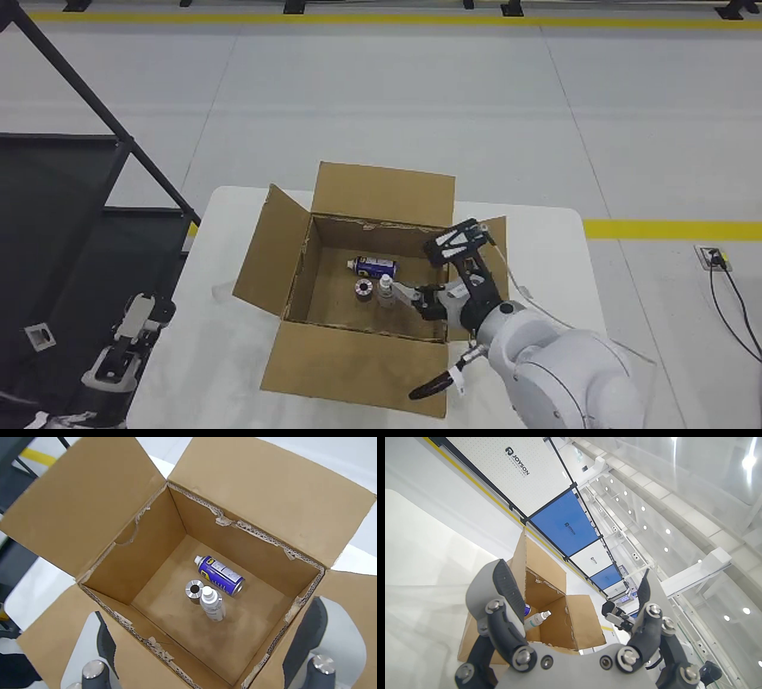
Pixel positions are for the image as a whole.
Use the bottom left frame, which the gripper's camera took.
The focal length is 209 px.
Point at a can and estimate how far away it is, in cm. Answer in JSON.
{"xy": [219, 575], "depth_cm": 41.2}
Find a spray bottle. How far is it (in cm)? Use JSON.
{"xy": [212, 605], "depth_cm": 33.3}
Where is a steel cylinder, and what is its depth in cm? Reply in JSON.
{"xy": [195, 589], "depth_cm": 41.5}
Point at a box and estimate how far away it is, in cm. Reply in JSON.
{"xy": [245, 506], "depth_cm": 31.6}
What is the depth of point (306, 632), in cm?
8.9
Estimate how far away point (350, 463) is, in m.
1.261
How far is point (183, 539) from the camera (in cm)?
50.0
